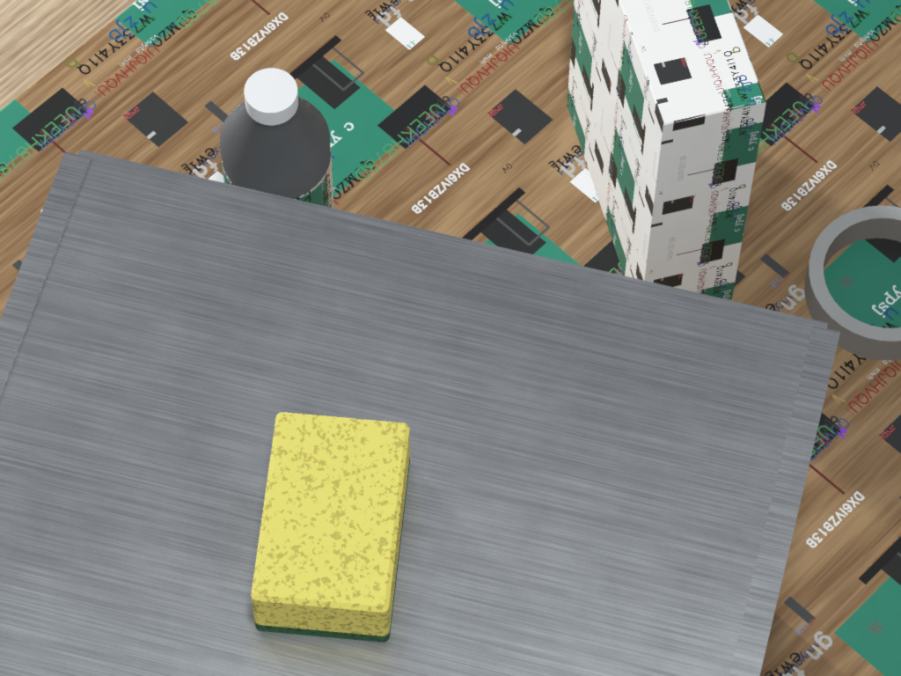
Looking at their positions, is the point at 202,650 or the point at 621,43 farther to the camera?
the point at 621,43

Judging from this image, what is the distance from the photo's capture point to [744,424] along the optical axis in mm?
1454

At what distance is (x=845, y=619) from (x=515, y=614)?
412 millimetres

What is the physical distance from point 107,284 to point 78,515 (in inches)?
4.84

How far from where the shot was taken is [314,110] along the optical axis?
1782 mm

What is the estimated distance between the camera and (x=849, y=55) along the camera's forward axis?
1.953 metres

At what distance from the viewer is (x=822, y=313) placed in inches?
72.53

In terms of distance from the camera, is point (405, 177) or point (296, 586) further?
point (405, 177)

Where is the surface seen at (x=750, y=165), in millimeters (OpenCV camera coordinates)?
(168, -97, 1730)

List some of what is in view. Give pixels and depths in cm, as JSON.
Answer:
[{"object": "box", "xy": [668, 134], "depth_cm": 167.7}]

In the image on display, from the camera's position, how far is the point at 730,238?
1799mm

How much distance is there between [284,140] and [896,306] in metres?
0.391

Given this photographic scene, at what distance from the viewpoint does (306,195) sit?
1.788 metres

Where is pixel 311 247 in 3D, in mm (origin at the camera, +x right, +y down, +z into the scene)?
(-67, -44, 1499)

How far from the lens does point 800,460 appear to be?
4.739ft

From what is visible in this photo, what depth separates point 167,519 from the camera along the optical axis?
4.687 feet

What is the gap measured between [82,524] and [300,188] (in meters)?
0.399

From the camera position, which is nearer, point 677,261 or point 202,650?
point 202,650
